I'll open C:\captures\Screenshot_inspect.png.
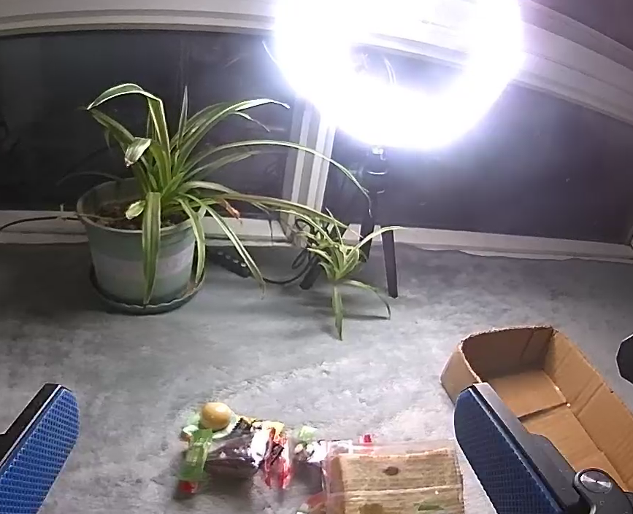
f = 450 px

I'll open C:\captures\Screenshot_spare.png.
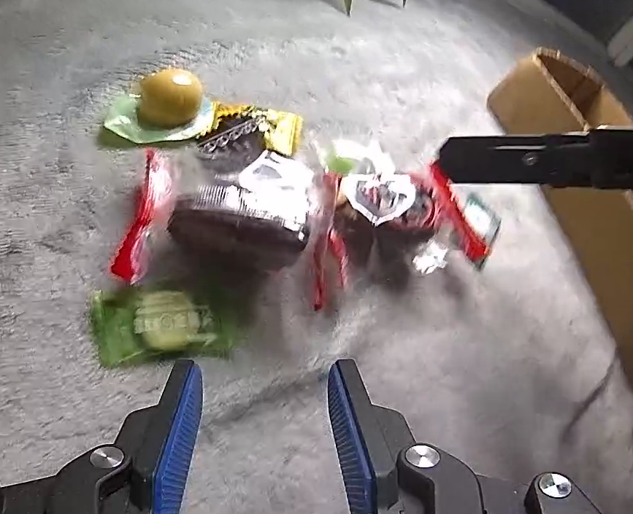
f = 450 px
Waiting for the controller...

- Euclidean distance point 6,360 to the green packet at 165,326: 2.2in
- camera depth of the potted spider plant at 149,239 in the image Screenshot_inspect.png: 15.5in
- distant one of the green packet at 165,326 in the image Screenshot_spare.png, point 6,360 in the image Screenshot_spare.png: the green packet at 165,326 in the image Screenshot_spare.png
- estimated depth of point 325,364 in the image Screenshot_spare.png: 6.6in
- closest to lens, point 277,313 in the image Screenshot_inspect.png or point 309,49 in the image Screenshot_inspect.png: point 309,49 in the image Screenshot_inspect.png
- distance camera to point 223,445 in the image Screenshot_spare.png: 5.4in
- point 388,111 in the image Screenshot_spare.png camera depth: 10.4in
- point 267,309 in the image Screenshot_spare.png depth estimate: 6.6in
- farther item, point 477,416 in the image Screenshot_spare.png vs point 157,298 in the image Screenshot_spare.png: point 477,416 in the image Screenshot_spare.png
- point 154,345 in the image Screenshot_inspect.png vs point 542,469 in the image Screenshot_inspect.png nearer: point 542,469 in the image Screenshot_inspect.png
